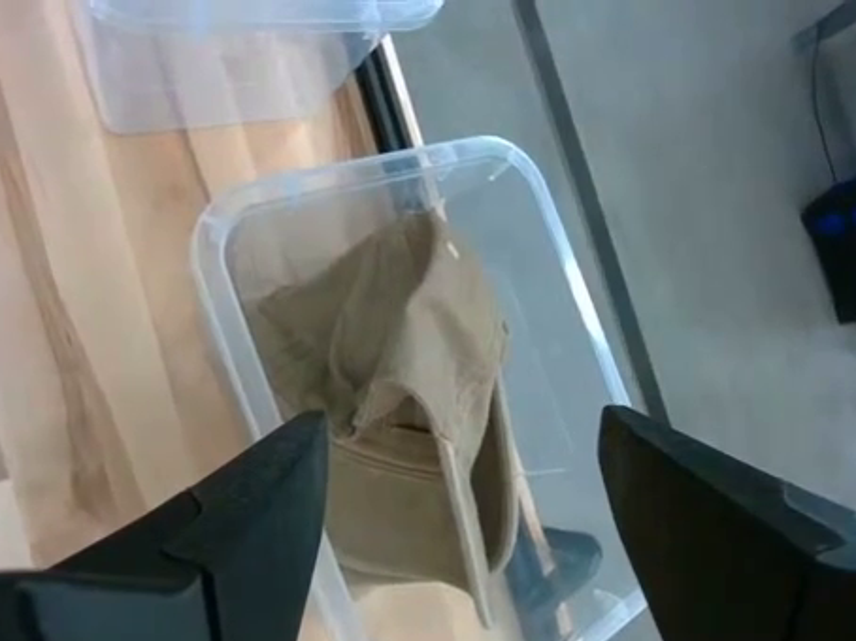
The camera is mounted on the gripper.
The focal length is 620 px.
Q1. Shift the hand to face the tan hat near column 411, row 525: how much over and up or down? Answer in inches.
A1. 0.6 inches left, then 6.3 inches down

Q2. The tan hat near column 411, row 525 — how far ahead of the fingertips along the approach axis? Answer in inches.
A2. approximately 7.2 inches

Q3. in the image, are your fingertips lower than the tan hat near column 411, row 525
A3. no

